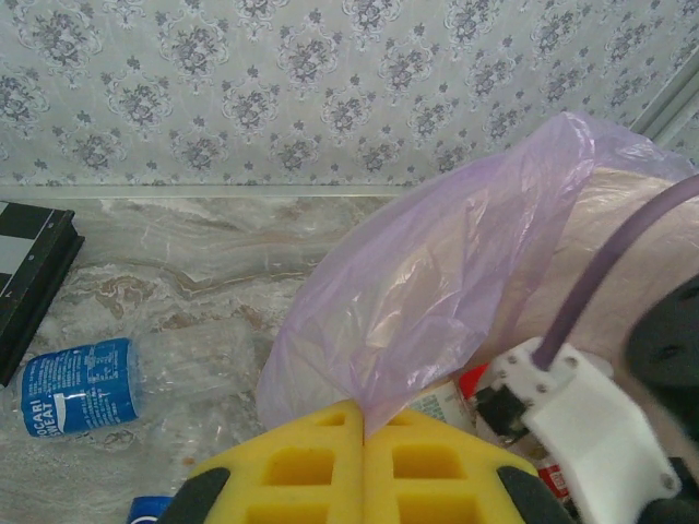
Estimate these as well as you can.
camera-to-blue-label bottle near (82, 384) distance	30.9 cm.
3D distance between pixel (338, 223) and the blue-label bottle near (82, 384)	32.9 cm.
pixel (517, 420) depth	17.0 cm.
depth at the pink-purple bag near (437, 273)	9.3 cm.
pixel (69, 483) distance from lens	32.2 cm.
